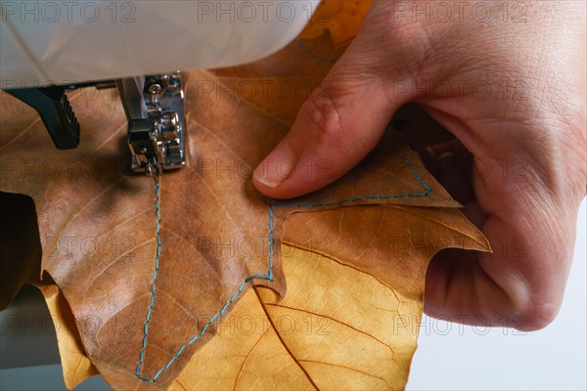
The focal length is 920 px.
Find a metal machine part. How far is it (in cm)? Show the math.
Position in the image: (155, 121)
Edges: (150, 75), (159, 172)
Size in the image = sqrt((159 - 150)^2 + (172 - 75)^2) = 97 px
Physical size ≈ 3.3 cm
Distance = focal length * physical size / size in the image = 920 * 3.3 / 97 = 31.3 cm
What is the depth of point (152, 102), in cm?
31.8
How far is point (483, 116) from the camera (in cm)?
31.2
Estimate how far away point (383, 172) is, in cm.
31.5
